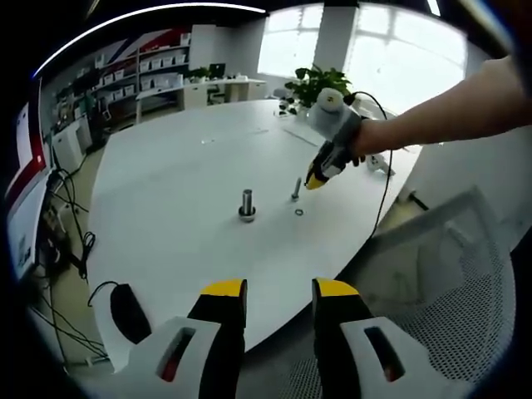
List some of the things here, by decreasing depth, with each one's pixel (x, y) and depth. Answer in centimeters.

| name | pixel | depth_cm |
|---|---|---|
| white cabinet | [257, 91] | 296.1 |
| black monitor | [217, 71] | 290.2 |
| white desk | [229, 82] | 273.7 |
| green potted plant | [201, 74] | 251.4 |
| white cabinet | [194, 97] | 240.2 |
| green potted plant | [305, 91] | 87.3 |
| white desk | [184, 202] | 36.8 |
| small metal bolt | [247, 211] | 34.1 |

